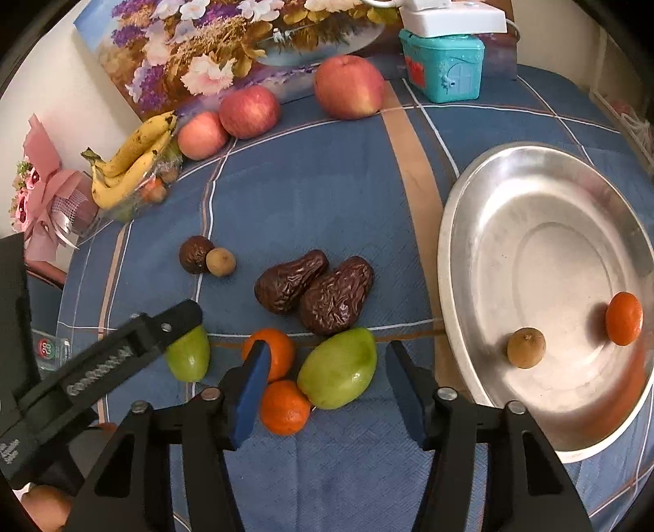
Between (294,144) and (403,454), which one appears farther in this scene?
(294,144)

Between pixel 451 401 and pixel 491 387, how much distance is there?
7.1cm

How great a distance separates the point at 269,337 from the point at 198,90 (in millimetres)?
361

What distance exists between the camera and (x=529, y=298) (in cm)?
13.1

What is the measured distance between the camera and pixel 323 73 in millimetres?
189

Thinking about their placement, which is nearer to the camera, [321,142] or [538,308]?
[538,308]

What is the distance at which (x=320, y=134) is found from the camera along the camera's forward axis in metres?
0.233

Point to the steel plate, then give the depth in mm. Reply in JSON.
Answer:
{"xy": [482, 228], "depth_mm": 152}

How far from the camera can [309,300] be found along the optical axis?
147mm

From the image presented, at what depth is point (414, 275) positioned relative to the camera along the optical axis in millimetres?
161

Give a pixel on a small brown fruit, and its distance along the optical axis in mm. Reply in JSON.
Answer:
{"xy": [526, 348], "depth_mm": 106}

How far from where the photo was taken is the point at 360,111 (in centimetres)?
21.3

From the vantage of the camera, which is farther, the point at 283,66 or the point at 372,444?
the point at 283,66

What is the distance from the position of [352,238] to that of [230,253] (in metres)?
0.103

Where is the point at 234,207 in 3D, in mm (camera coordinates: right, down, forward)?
(-91, -73, 232)

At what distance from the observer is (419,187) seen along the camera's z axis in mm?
175

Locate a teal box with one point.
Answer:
(443,68)

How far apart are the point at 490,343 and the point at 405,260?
8.1 cm

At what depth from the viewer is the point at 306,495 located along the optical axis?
130 millimetres

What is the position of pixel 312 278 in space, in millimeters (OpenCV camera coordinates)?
(-9, -2, 167)
